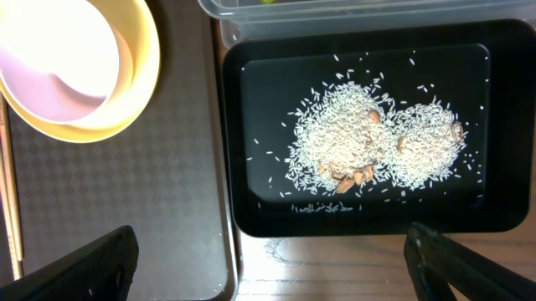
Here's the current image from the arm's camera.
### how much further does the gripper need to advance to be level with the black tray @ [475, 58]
0.209 metres.

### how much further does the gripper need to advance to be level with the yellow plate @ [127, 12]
0.239 metres.

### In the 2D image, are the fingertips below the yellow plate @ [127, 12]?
Yes.

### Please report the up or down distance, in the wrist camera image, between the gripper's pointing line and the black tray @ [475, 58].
Up by 0.042 metres.

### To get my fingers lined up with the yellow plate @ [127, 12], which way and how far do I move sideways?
Left by 0.144 metres.

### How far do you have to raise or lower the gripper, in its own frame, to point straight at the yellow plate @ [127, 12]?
Up by 0.084 metres.

